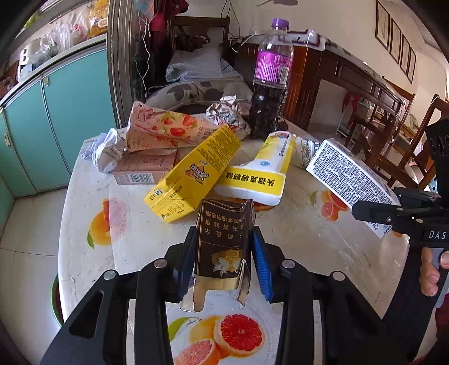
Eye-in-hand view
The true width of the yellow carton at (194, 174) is 3.8 centimetres.
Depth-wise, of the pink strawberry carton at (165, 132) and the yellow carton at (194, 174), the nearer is the yellow carton.
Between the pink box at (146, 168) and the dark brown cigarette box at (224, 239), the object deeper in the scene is the pink box.
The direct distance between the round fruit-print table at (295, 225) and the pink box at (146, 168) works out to 19.6 centimetres.
